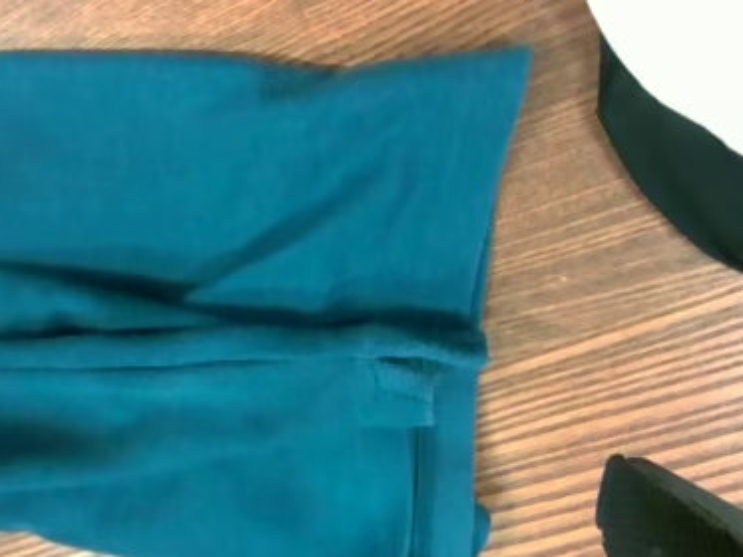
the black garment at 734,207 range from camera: 0.226 m
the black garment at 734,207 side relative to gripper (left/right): Right
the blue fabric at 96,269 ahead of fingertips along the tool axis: 0.201 m
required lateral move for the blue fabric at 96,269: Left
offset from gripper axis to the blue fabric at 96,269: 0.100 m left / 0.065 m down
